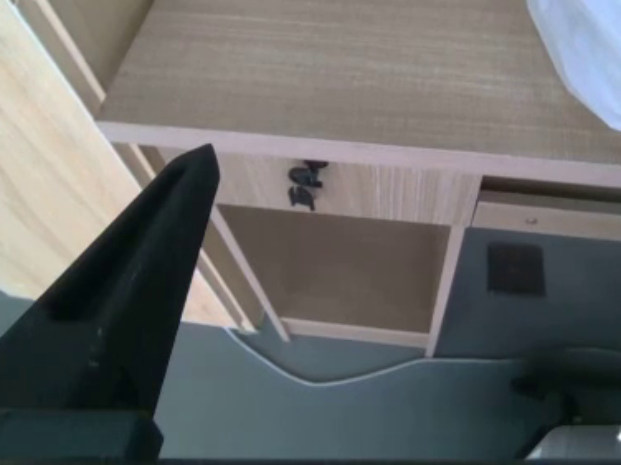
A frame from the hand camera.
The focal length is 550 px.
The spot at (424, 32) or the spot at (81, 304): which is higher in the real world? It's the spot at (81, 304).
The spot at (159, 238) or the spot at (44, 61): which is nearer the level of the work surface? The spot at (44, 61) is lower.
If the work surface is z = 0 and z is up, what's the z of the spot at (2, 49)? Its height is 39 millimeters.
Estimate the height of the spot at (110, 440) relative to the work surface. Its height is 268 millimeters.
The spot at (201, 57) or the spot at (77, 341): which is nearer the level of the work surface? The spot at (201, 57) is lower.
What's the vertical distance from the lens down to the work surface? The camera is at 337 millimeters.
